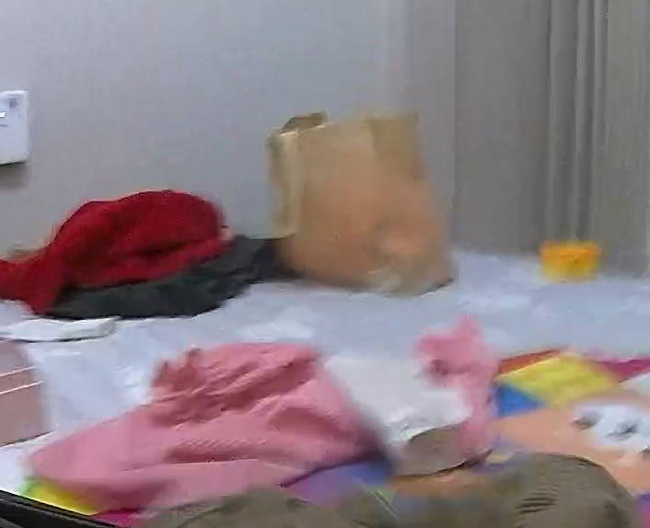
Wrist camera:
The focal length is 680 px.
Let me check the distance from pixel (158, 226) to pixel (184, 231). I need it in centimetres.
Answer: 5.9 cm
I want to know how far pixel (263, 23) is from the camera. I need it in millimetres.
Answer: 1797 mm
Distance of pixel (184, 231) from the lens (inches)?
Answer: 53.9 in
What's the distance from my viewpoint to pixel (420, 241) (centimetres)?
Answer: 127.0 cm
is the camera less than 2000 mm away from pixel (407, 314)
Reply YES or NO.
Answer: YES
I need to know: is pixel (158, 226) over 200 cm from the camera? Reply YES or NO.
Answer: NO
